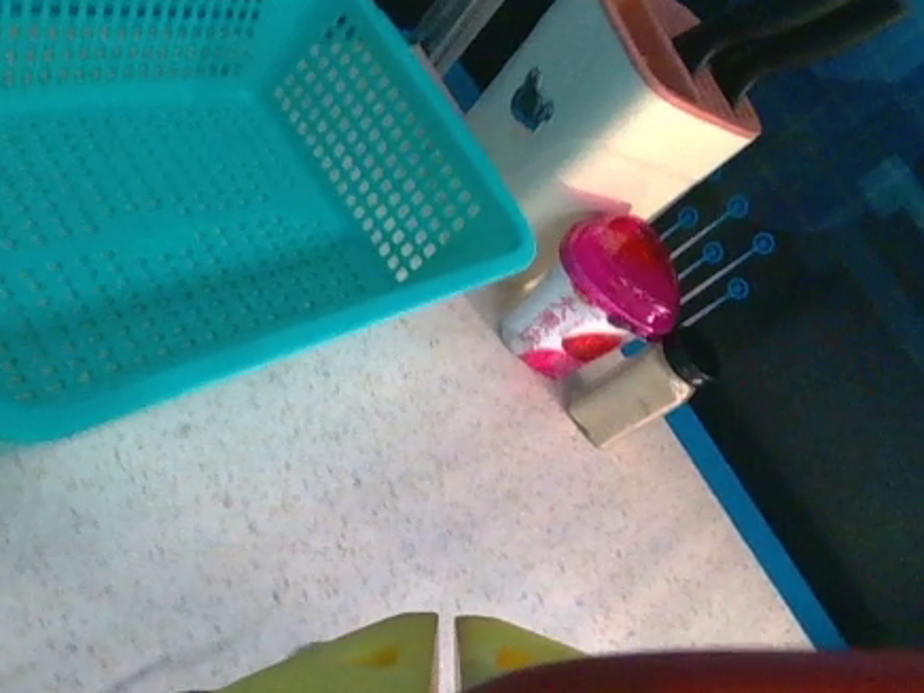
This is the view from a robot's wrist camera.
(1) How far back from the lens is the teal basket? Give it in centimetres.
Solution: 48.6
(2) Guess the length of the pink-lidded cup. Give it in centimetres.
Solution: 13.0
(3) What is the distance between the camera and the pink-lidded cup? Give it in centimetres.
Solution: 53.5
